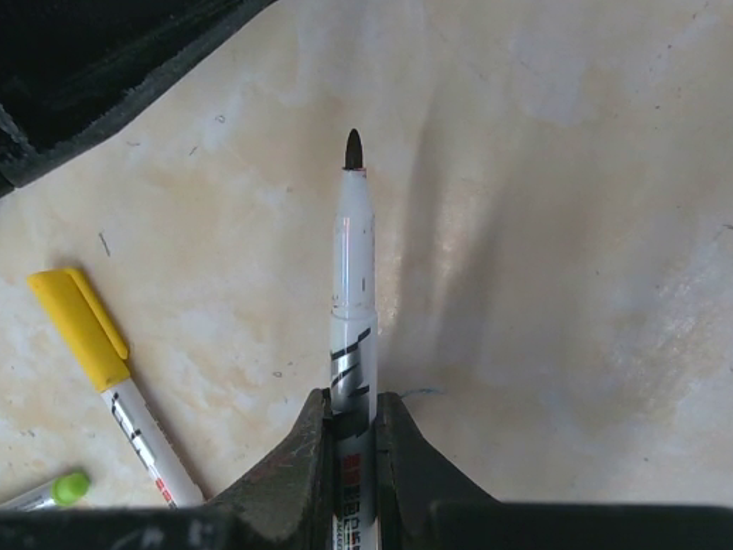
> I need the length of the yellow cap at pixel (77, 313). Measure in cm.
About 3.9 centimetres
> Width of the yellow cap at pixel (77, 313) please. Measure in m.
About 0.015 metres
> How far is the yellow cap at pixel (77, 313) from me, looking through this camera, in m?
About 0.168 metres
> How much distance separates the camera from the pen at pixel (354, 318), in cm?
About 11.2 centimetres
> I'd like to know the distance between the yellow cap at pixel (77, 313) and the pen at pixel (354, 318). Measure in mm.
About 104 millimetres
